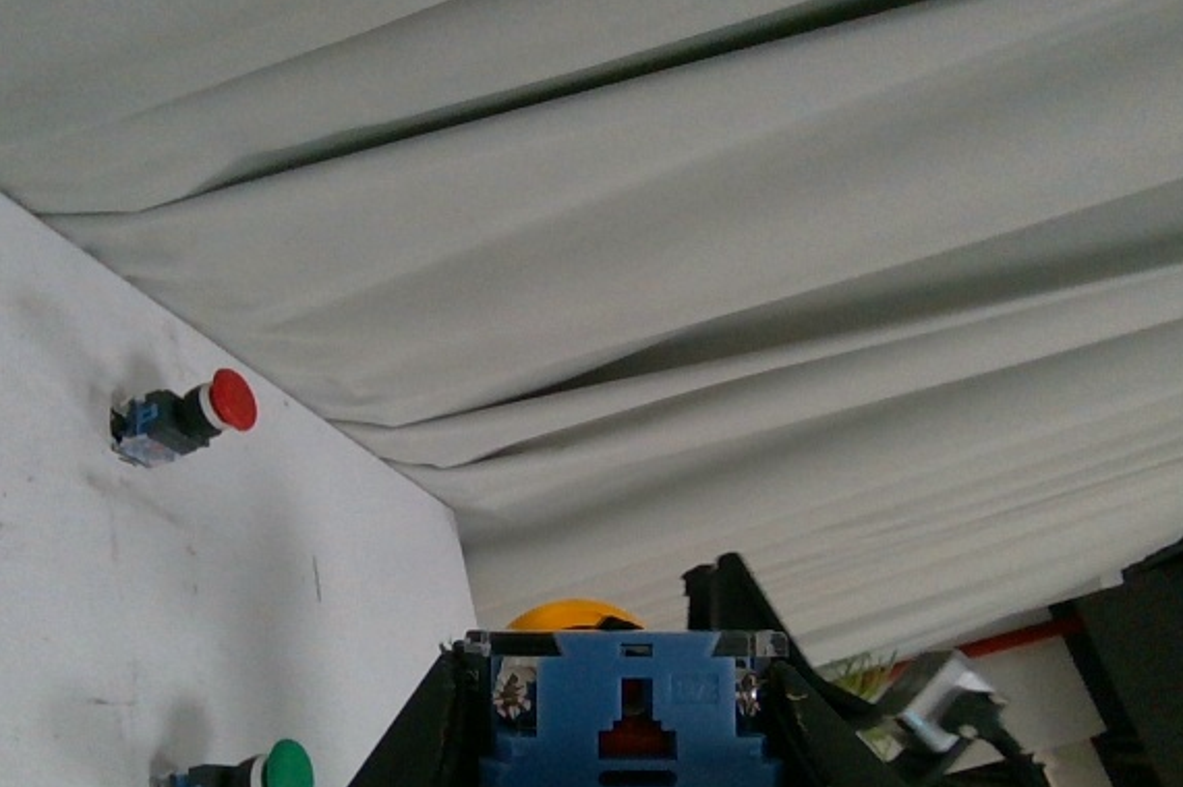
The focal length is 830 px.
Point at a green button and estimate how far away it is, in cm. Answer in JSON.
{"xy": [286, 777], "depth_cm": 41.5}
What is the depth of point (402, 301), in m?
0.590
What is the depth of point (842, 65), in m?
0.442
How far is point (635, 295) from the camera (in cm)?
62.2
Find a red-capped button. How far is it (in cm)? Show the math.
Pixel: (231, 394)
Edge pixels: (213, 379), (253, 418)
Size in pixels = sqrt((253 - 213)^2 + (418 - 379)^2) = 56 px
Physical size: about 3.2 cm
Depth = focal length * physical size / size in pixels = 830 * 3.2 / 56 = 47.4 cm
